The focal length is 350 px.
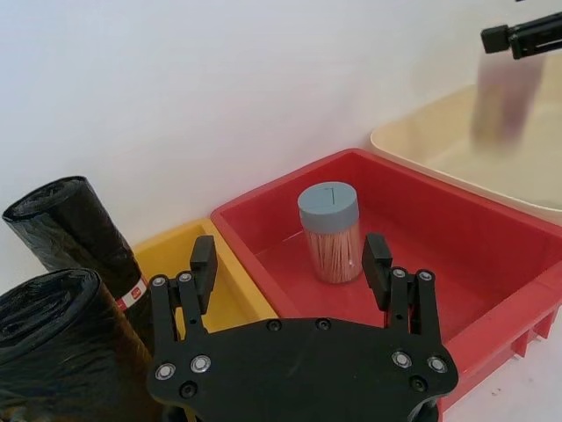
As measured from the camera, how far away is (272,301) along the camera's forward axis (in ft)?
0.76

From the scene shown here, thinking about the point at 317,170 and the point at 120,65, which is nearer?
the point at 120,65

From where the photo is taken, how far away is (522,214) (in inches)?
9.33

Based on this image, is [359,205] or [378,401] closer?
[378,401]

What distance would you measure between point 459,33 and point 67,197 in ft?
1.57

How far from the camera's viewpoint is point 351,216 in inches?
11.67

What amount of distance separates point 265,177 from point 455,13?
31.4cm

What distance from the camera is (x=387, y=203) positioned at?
0.37 metres

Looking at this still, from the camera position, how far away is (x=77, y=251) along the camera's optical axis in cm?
21.3

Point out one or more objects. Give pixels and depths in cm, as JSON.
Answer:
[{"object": "garbage bag", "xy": [57, 347], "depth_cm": 11.3}]

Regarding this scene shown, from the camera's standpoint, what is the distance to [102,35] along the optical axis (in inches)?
10.36

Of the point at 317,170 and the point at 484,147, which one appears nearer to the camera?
the point at 317,170

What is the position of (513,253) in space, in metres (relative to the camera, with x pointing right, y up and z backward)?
(0.167, -0.030, -0.246)

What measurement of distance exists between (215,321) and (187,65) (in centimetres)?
22.9

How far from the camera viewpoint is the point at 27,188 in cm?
27.8

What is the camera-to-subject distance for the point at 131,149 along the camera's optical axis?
0.30 meters

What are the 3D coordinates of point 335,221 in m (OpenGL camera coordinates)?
(0.046, -0.008, -0.291)

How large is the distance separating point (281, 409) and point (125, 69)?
28.2cm
